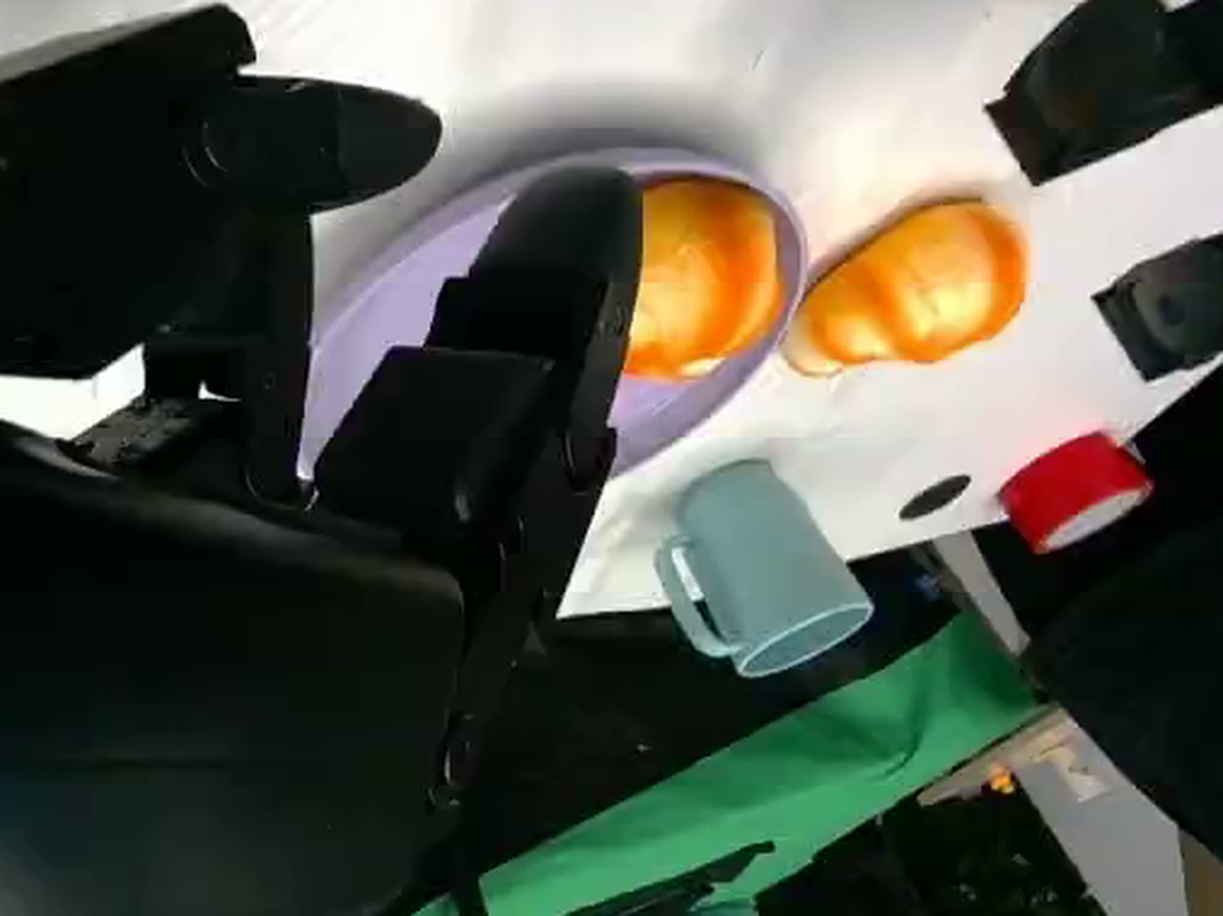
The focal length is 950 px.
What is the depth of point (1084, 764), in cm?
194.1
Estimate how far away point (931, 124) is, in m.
0.348
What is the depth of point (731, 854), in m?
1.009
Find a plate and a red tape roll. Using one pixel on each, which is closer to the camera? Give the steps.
Plate: at (409, 298), depth ≈ 32.4 cm
Red tape roll: at (1071, 487), depth ≈ 67.8 cm
Depths: 32.4 < 67.8
Closer: plate
